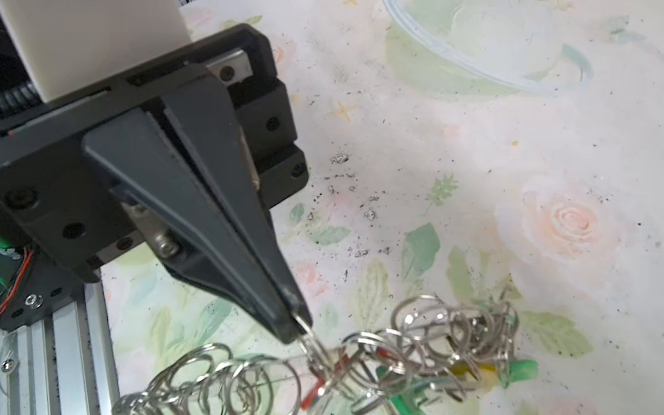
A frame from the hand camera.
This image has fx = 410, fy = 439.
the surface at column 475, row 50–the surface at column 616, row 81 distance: 5.7 inches
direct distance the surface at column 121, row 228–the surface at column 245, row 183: 2.6 inches
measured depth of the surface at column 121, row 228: 6.5 inches
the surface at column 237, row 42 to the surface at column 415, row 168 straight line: 10.0 inches
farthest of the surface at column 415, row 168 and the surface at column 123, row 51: the surface at column 415, row 168
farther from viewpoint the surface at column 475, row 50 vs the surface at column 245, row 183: the surface at column 475, row 50
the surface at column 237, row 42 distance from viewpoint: 6.4 inches
